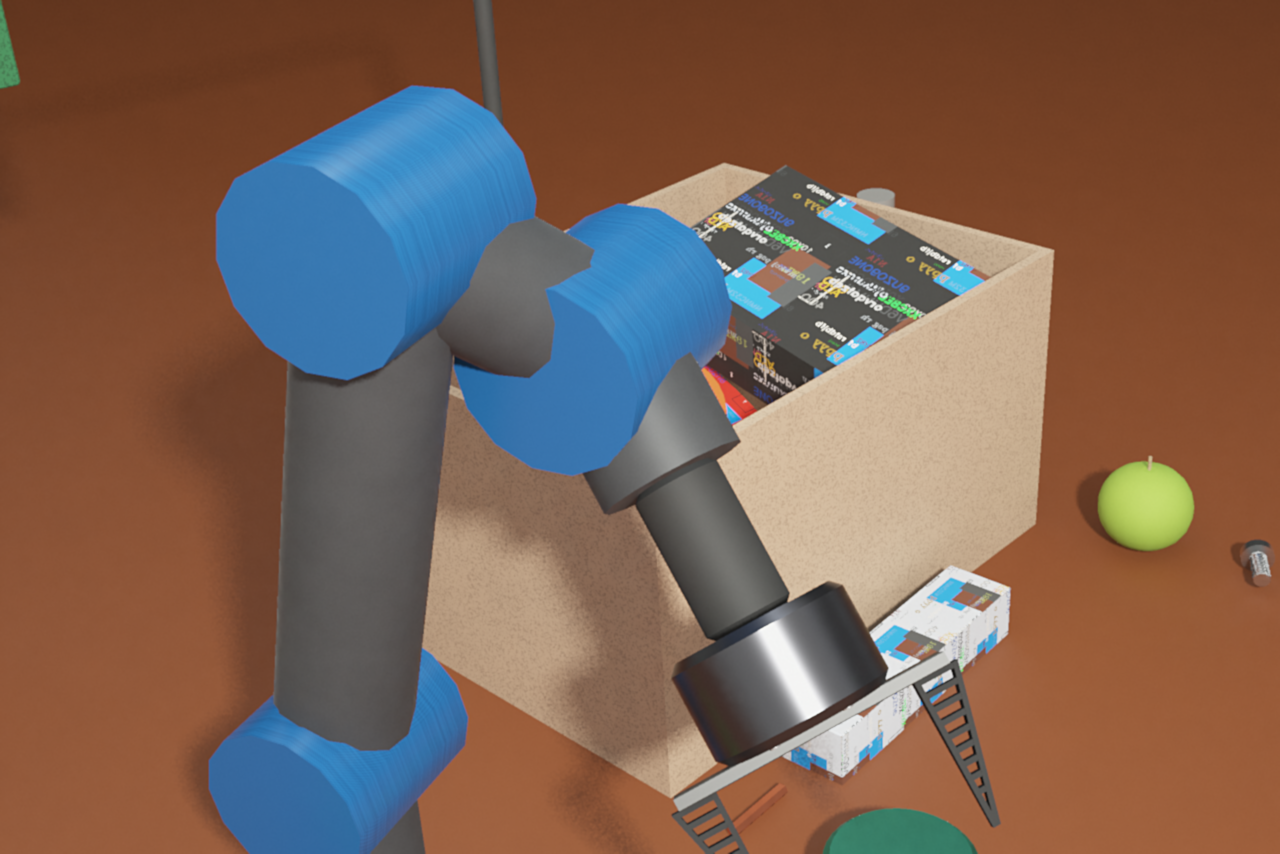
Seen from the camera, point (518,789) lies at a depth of 41 inches.
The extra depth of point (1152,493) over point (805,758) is 6 inches.
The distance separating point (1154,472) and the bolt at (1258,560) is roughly 4 inches.
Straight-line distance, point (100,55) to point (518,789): 73 inches.
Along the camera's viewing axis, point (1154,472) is 47 inches out.
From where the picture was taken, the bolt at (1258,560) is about 46 inches away.
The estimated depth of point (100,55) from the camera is 101 inches.
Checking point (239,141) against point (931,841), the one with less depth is point (931,841).
